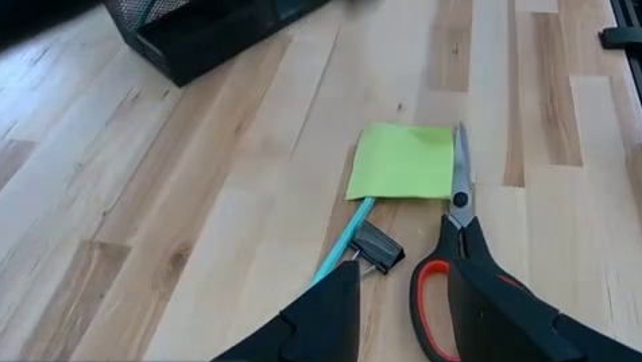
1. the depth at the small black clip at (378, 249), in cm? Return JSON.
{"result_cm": 27.8}
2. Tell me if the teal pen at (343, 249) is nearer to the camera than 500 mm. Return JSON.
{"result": true}
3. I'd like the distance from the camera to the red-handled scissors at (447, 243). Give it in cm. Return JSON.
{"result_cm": 27.6}
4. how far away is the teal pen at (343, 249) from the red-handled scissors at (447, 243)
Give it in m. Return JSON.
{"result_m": 0.068}
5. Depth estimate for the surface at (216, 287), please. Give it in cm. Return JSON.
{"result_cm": 28.7}
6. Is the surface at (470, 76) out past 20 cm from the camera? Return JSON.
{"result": true}
